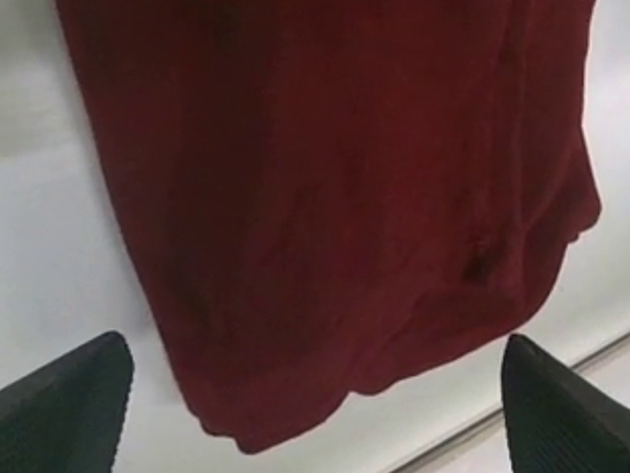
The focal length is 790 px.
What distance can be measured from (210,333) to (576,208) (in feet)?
0.47

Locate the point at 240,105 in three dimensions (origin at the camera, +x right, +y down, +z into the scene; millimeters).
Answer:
(-17, -31, 188)

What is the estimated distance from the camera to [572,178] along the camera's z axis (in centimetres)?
27.4

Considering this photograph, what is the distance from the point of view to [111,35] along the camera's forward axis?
17.0 centimetres

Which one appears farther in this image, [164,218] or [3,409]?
[164,218]

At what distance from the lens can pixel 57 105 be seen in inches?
6.95

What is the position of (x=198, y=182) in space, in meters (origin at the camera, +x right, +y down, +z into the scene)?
(-0.028, -0.013, 0.193)

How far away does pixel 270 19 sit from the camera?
0.18 metres

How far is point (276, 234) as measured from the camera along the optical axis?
0.20 m

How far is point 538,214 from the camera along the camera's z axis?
0.26 metres

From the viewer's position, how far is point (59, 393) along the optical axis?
4.47 inches

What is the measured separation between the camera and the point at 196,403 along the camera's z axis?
0.22m

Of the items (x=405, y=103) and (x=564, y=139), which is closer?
(x=405, y=103)

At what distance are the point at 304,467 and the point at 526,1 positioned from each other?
179 mm

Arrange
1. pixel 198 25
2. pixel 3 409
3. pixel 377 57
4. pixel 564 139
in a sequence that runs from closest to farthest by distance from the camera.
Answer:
1. pixel 3 409
2. pixel 198 25
3. pixel 377 57
4. pixel 564 139

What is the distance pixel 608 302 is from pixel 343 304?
7.58 inches

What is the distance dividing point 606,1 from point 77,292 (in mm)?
194

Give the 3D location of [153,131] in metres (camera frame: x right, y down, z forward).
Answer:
(-0.037, -0.024, 0.183)

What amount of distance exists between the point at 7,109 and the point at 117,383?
0.07 meters

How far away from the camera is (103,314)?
0.21m

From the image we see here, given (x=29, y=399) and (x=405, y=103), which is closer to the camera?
(x=29, y=399)

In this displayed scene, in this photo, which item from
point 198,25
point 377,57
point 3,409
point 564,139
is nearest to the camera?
point 3,409

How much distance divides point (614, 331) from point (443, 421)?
110 mm
